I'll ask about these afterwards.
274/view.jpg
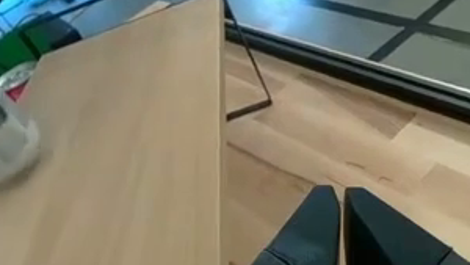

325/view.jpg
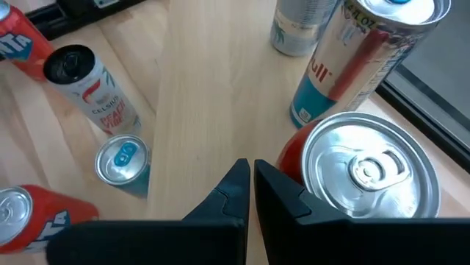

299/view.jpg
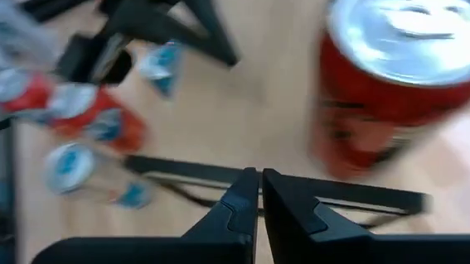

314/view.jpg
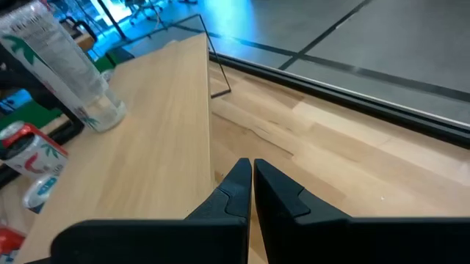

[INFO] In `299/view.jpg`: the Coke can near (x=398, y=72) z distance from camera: 86 millimeters
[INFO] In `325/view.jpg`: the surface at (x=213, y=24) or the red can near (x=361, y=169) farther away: the surface at (x=213, y=24)
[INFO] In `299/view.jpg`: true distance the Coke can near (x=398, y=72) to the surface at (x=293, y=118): 133 millimeters
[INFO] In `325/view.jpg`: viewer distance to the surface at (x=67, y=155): 373 millimeters
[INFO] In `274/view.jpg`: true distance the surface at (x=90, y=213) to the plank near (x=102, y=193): 14 millimeters
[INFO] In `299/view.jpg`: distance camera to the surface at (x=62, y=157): 271 millimeters
